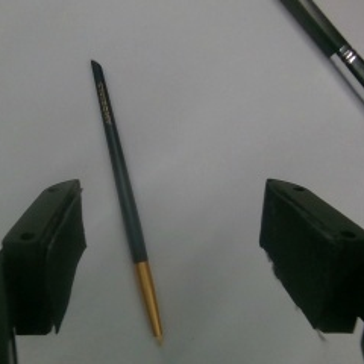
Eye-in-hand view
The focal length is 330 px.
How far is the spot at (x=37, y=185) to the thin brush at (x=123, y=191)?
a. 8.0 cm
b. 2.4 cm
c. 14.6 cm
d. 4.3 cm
d
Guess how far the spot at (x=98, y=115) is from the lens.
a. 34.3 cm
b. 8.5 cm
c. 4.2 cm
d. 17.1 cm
d
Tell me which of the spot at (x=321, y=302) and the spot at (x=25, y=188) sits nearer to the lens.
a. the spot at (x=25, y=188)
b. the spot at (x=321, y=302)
b
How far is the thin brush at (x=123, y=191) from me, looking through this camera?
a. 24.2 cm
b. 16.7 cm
b
